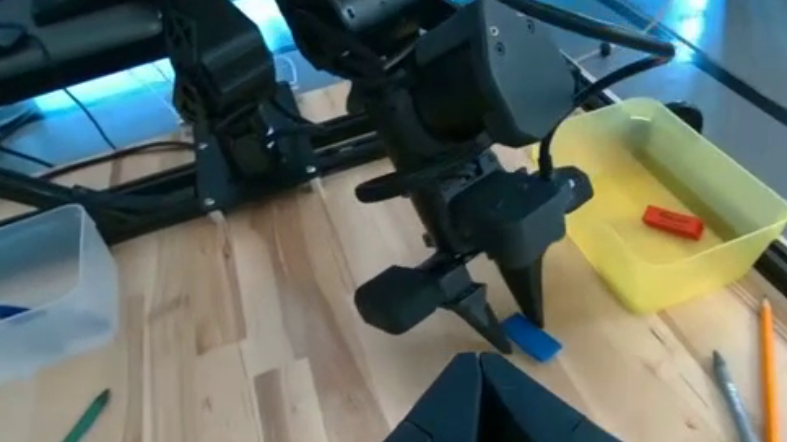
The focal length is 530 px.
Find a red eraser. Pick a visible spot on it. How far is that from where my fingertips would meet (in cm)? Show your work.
Where the fingertips would meet: pixel (484, 373), depth ≈ 10.9 cm
Red eraser: pixel (675, 221), depth ≈ 46.1 cm
Forward = object depth − fingertip depth = 46.1 − 10.9 = 35.2 cm
Right of the fingertips ≈ 20.2 cm
Down from the fingertips ≈ -7.2 cm
Total distance = √(forward² + right² + down²) = √(35.2² + 20.2² + (-7.2)²) = 41.2 cm
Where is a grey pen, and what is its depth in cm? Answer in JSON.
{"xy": [735, 407], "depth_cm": 35.5}
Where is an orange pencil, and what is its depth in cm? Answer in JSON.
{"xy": [768, 381], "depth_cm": 36.4}
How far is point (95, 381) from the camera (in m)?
0.433
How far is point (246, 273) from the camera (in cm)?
49.4
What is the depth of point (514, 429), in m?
0.075
